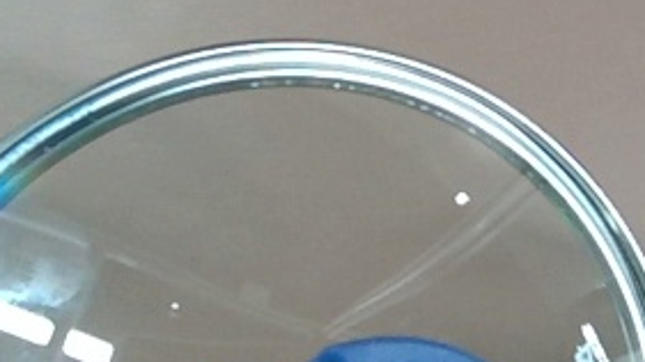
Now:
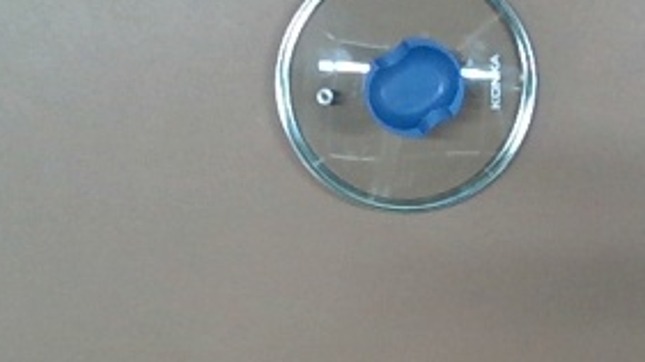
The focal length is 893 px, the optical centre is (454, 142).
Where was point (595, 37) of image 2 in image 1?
[297, 141]
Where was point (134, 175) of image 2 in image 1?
out of view
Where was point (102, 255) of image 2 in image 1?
out of view
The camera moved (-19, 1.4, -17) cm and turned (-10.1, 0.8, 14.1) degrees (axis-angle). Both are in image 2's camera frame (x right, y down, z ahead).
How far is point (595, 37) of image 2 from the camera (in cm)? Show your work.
Same point in image 1: (297, 141)
Lens distortion: small
Without the rotation = (297, 141) rotated by (10.1, -0.8, -14.1) degrees = (267, 24)
Shift in x = 267 - 595 = -328 px
Pixels from centre = 267 - 454 = -187 px
Depth = (focal length × move right - pixels from centre × move ahead) / shift = (893 × (-19) - (-187) × (-17)) / (-328) = (-16967 - 3179) / (-328) = -20146 / (-328) = 61.4 cm
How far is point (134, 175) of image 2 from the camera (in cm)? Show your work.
Same point in image 1: out of view, so can't triangulate
Depth by eye ≈ 58.3 cm
